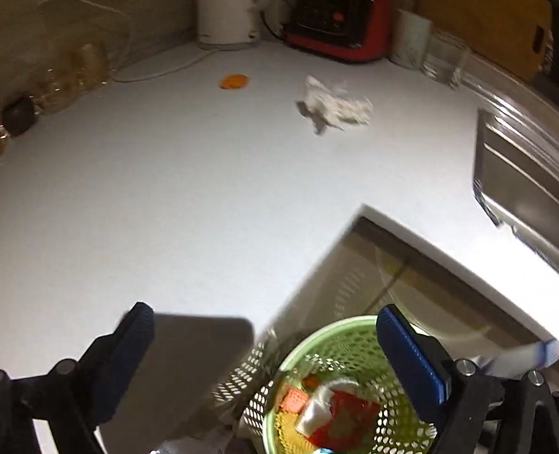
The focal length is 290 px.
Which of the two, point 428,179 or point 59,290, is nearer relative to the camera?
point 59,290

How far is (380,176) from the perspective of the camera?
28.7 centimetres

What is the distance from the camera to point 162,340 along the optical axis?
17.1cm

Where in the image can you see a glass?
(447, 58)

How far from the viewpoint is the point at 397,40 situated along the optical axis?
1.683 feet

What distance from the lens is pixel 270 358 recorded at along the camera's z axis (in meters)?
0.171

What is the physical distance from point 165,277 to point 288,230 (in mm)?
105

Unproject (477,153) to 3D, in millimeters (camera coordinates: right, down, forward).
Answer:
(298, -111, 346)

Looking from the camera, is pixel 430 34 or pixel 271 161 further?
pixel 430 34

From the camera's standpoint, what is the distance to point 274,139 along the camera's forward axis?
31.5 centimetres

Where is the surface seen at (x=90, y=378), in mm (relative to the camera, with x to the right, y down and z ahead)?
(-51, 41, 57)

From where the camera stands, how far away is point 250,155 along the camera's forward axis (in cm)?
29.3

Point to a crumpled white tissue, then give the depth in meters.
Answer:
(335, 105), 0.328 meters

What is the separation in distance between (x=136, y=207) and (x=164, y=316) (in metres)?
0.113

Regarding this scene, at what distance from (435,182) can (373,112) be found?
0.150 m

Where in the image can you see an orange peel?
(234, 81)

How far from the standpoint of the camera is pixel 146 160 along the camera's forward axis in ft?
0.931

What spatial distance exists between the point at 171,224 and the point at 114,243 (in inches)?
2.11

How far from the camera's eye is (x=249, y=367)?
0.545 feet

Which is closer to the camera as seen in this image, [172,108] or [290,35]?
[172,108]
